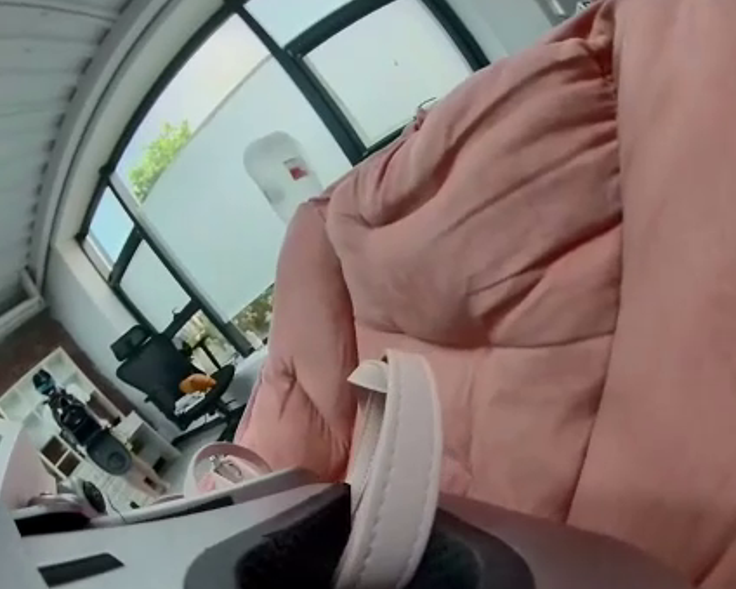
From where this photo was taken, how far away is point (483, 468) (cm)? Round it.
About 20 centimetres from the camera.
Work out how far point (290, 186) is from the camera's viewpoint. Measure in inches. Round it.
I'd say 46 inches.
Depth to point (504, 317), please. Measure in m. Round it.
That's 0.19 metres.
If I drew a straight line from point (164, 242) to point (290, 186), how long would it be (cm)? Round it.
My estimate is 159 centimetres.
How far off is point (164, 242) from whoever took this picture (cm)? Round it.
Approximately 196 centimetres.
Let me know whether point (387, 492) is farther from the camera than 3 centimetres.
yes
